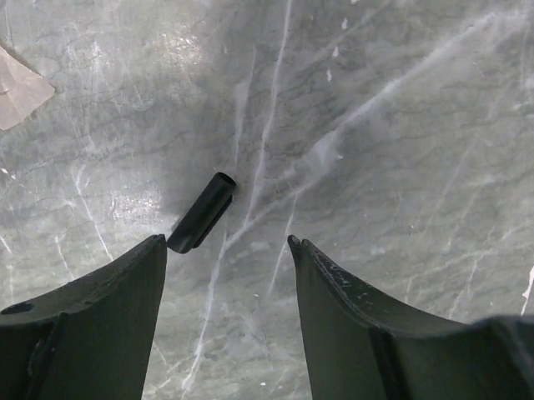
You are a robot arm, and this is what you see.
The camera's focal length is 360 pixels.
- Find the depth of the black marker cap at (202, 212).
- 162 mm.
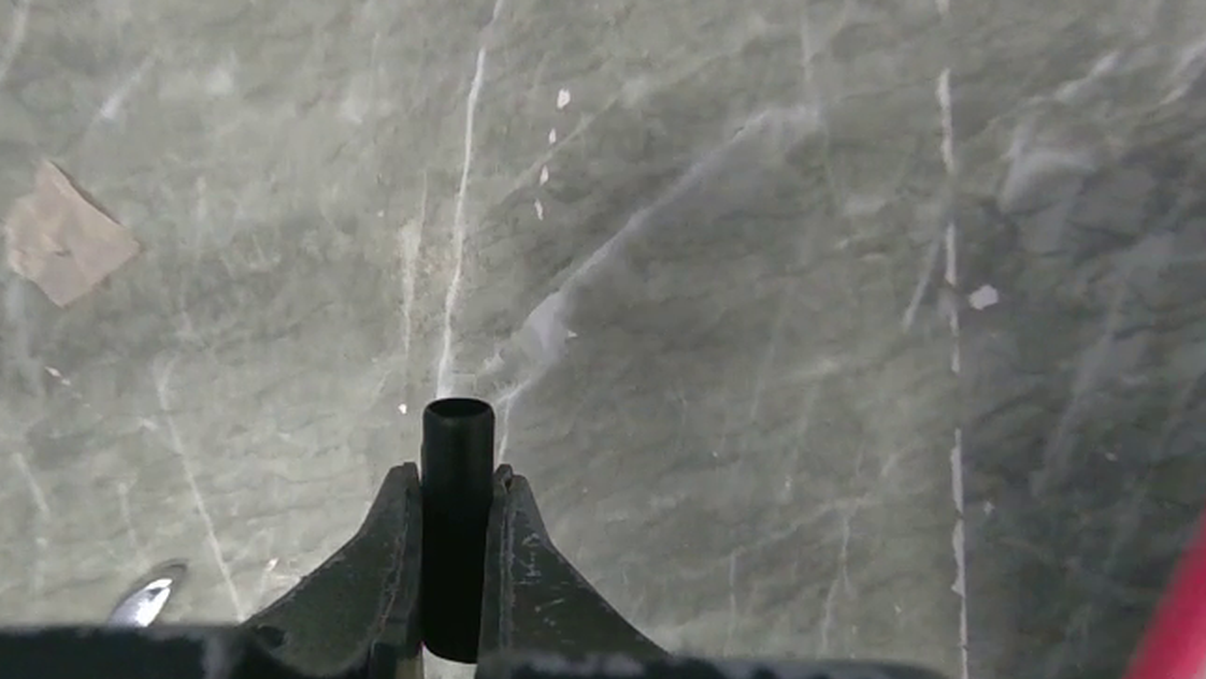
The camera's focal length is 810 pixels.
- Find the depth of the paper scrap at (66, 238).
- 225 mm.
